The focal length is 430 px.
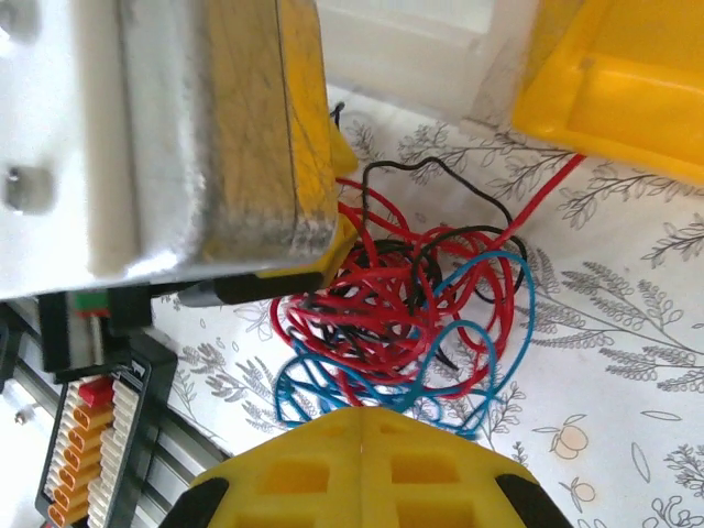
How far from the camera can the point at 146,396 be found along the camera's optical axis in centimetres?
23.6

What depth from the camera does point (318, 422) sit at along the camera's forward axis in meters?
0.082

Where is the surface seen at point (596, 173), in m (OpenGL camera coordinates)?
(0.084, 0.032, -0.149)

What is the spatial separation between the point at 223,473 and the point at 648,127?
0.126 meters

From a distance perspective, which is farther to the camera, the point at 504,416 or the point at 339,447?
the point at 504,416

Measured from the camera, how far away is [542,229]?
0.158 m

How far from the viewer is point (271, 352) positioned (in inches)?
8.49

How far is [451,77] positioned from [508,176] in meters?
0.045

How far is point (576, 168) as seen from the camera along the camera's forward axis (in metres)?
0.151

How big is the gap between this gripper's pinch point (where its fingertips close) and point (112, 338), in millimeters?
64

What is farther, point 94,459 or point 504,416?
point 94,459

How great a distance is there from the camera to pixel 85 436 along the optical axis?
244mm

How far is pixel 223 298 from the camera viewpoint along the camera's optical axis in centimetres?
10.9

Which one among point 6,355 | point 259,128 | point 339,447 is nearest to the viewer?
point 259,128

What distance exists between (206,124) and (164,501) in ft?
0.938

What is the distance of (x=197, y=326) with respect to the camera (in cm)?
23.6

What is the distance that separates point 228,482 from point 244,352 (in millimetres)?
166

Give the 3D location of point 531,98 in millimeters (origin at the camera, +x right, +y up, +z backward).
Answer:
(50, 47, -120)

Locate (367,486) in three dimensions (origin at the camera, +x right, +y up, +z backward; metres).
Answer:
(0.002, -0.032, -0.061)

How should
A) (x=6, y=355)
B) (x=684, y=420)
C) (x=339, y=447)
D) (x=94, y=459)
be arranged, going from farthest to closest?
(x=6, y=355) > (x=94, y=459) > (x=684, y=420) > (x=339, y=447)

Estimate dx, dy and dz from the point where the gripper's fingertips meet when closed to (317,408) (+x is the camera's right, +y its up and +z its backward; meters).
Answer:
(-0.019, -0.034, -0.112)

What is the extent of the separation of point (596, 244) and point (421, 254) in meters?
0.062

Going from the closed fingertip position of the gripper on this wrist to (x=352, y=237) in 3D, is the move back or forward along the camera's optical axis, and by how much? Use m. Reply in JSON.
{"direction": "forward", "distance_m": 0.058}

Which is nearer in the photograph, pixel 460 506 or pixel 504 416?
pixel 460 506

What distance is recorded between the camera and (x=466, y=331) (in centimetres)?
17.1

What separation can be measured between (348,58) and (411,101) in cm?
3.7

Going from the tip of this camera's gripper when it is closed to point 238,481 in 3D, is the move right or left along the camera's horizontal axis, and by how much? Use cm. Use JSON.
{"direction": "left", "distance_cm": 1.8}
